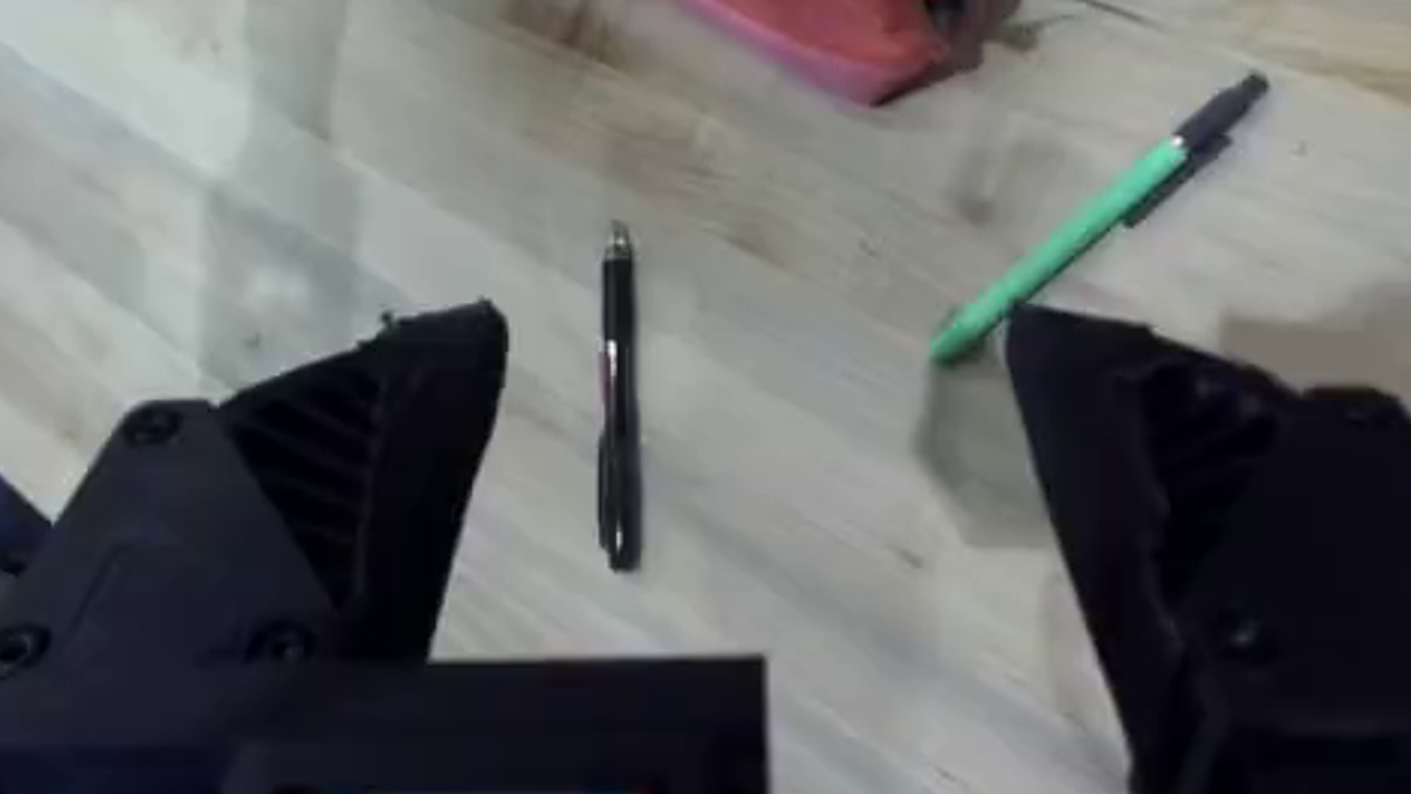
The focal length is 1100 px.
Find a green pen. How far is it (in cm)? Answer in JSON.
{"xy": [1096, 221], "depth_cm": 37.7}
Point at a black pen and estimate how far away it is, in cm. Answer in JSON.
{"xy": [624, 395], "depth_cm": 45.8}
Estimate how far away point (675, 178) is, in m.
0.460
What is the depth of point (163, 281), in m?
0.591
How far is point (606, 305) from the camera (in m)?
0.460
